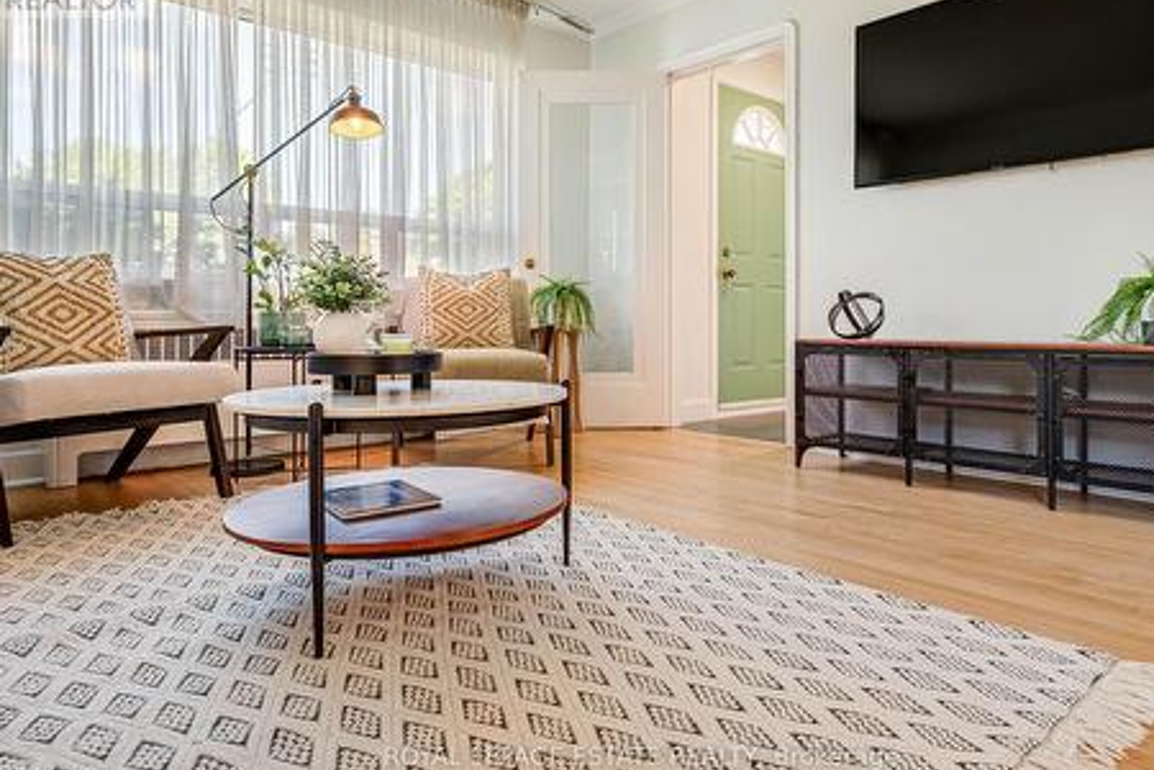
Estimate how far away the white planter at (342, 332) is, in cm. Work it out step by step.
Opposite edges: (312, 332), (370, 332)
True size ~ 16.5 cm
Apparent size = 370 - 312 = 58 px
Focal length ~ 750 px
Depth = focal length * true size / apparent size = 750 * 16.5 / 58 = 213.4 cm
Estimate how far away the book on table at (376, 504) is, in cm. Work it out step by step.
Opposite edges: (326, 510), (438, 496)
True size ~ 27.4 cm
Apparent size = sqrt((438 - 326)**2 + (510 - 496)**2) = 113 px
Depth = focal length * true size / apparent size = 750 * 27.4 / 113 = 181.9 cm
